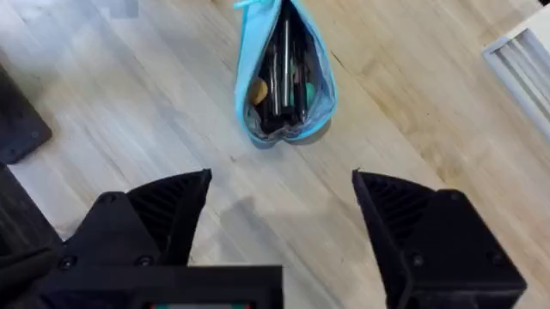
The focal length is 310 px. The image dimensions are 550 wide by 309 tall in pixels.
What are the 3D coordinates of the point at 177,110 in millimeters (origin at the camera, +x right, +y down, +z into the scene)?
(-142, -55, 440)

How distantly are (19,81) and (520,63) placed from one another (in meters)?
0.706

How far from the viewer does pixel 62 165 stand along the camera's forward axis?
422mm

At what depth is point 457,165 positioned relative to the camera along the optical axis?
45.6 cm

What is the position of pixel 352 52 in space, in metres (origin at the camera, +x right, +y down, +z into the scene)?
(0.110, -0.144, 0.467)

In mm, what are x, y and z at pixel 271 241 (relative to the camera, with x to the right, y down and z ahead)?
(-9, 125, 427)

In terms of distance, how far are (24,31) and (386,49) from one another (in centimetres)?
52.0

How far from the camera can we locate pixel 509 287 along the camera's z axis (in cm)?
9.9

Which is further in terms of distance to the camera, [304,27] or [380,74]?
[380,74]

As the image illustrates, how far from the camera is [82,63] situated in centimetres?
44.1

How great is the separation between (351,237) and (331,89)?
20.7cm

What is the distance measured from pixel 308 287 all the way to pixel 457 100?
0.346 meters

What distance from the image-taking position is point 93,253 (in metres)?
0.112

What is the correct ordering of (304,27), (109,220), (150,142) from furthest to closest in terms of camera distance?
1. (150,142)
2. (304,27)
3. (109,220)

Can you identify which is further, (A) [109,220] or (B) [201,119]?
(B) [201,119]

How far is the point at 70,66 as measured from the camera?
1.441 ft

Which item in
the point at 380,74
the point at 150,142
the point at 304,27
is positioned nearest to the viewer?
the point at 304,27

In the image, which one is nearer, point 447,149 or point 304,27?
point 304,27

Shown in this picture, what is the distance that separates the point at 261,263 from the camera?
1.382 feet

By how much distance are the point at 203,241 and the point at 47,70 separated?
32.2cm

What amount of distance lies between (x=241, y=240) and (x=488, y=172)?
0.370 m

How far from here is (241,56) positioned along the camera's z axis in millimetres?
428

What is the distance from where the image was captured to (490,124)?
46.7 centimetres
